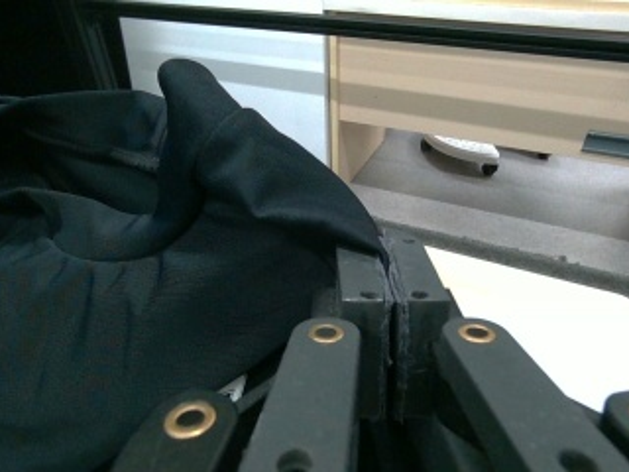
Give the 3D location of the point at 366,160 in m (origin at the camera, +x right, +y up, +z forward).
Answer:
(0.235, 0.339, 1.906)

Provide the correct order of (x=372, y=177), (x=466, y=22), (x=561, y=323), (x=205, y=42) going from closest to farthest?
(x=561, y=323) → (x=466, y=22) → (x=205, y=42) → (x=372, y=177)

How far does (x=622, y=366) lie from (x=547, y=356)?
0.056 metres

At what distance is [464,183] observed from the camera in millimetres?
1740

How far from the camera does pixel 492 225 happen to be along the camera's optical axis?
1.507 m

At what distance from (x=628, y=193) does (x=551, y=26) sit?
3.308 feet

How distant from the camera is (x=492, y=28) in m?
0.902

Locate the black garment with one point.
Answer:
(118, 274)

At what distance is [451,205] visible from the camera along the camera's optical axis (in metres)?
1.615

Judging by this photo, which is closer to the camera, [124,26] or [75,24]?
[75,24]

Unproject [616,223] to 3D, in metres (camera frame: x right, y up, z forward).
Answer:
(1.099, 0.046, 1.490)

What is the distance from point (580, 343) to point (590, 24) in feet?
3.318

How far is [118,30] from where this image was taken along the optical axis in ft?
4.683

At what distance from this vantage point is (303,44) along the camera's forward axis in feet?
4.530

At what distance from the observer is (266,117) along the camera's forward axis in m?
1.594

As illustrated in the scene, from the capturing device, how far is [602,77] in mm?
1089

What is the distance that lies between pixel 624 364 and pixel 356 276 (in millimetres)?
340

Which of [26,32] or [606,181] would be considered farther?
[606,181]
